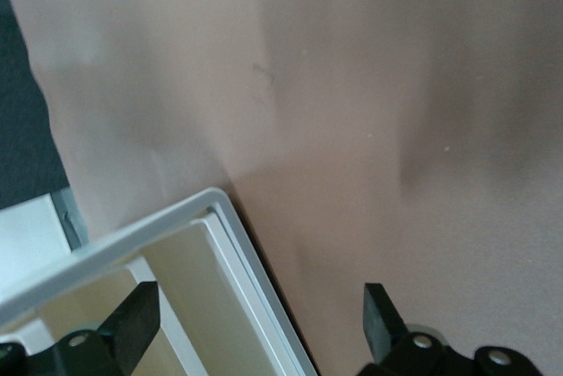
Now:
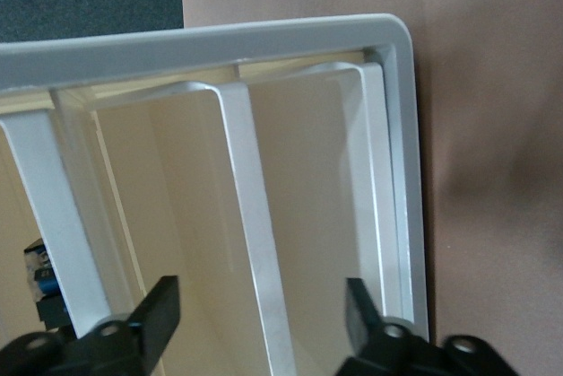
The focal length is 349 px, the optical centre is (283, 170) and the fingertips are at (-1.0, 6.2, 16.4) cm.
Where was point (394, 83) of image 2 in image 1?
[225, 220]
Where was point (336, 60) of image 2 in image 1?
[190, 219]
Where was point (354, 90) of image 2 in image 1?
[206, 230]
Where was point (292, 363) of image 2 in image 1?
out of view
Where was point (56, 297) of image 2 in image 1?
out of view
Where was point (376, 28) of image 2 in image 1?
[204, 198]
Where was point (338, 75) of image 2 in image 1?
[194, 226]
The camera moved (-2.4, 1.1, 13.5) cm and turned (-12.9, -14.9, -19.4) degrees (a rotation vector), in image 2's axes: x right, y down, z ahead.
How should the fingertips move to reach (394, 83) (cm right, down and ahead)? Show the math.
In image 1: (225, 220)
Lens distortion: small
With the camera's turn undone = (225, 220) rotated by (12.9, 14.9, 19.4) degrees = (315, 135)
Parallax in x = 315 - 394 = -79 px
Pixels from centre = 315 - 283 = 32 px
Depth = (focal length · move right - pixels from centre · move ahead) / parallax = (349 · (-2.4) - 32 · 13.5) / (-79) = (-837.6 - 432) / (-79) = -1269.6 / (-79) = 16.1 cm
Right of the camera = (x - centre x) · depth / focal length = (394 - 283) · 16.1 / 349 = 5.1 cm
Down from the camera = (y - centre y) · depth / focal length = (83 - 170) · 16.1 / 349 = -4.0 cm
Offset = (right, down, depth) - fingertips = (5.1, -4.0, 16.1) - (-1.0, 6.2, 16.4) = (6.1, -10.2, -0.3) cm
Between the fingers? no
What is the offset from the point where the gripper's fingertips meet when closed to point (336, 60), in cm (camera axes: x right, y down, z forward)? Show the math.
In image 1: (190, 219)
Lens distortion: small
With the camera's turn undone = (190, 219) rotated by (12.9, 14.9, 19.4) degrees = (284, 123)
Parallax in y = 123 - 60 = 63 px
Pixels from centre = 123 - 170 = -47 px
Depth = (focal length · move down - pixels from centre · move ahead) / parallax = (349 · 1.1 - (-47) · 13.5) / 63 = (383.9 - (-634.5)) / 63 = 1018.4 / 63 = 16.2 cm
Right of the camera = (x - centre x) · depth / focal length = (336 - 283) · 16.2 / 349 = 2.5 cm
Down from the camera = (y - centre y) · depth / focal length = (60 - 170) · 16.2 / 349 = -5.1 cm
Offset = (right, down, depth) - fingertips = (2.5, -5.1, 16.2) - (-1.0, 6.2, 16.4) = (3.5, -11.3, -0.2) cm
Between the fingers? no
